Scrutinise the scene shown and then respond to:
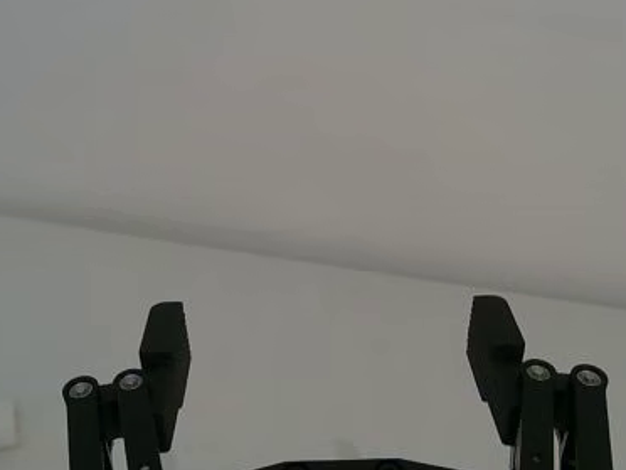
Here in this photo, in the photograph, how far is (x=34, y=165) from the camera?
17.01 inches

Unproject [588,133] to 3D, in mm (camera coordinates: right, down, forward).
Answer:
(147, -54, 356)

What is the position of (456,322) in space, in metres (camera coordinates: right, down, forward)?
(0.080, 0.049, 0.371)

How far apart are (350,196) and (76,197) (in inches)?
7.28

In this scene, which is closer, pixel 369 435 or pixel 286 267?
pixel 369 435

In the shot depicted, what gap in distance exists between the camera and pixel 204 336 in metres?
0.351

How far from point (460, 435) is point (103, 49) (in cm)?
28.5

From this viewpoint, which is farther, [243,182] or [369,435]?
[243,182]

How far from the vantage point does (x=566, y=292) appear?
1.333 ft

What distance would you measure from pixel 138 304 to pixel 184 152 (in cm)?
9.8

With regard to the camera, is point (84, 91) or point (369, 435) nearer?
point (369, 435)

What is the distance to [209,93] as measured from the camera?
38.3 centimetres

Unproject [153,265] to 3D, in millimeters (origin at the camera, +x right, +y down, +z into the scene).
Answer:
(-98, 19, 405)

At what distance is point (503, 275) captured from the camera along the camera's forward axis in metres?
0.410

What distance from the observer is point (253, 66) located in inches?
14.56

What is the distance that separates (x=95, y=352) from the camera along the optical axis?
13.25 inches

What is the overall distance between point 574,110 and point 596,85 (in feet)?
0.054

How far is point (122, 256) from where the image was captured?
0.410m

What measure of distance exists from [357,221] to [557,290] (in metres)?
0.130

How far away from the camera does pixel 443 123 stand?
14.45 inches

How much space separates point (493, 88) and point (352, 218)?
114 mm
